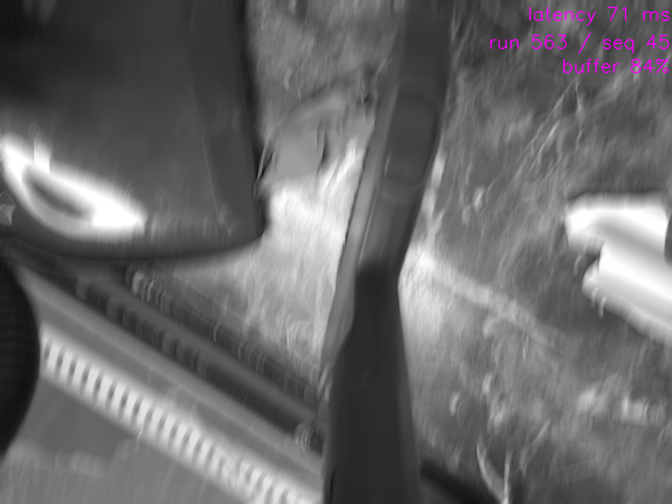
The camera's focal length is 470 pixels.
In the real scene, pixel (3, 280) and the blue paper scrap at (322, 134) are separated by 0.177 m, point to point.
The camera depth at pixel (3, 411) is 0.089 m.
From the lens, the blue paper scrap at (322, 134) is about 0.259 m away.
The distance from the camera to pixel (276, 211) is 0.288 m.
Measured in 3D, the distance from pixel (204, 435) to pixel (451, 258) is 0.231 m.
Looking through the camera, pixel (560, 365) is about 0.276 m away.
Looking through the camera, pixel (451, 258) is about 0.271 m away.
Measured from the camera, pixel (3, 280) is 0.109 m away.
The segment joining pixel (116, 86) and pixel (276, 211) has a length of 0.100 m.
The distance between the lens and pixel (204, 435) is 0.360 m.
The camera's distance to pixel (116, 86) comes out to 0.248 m.
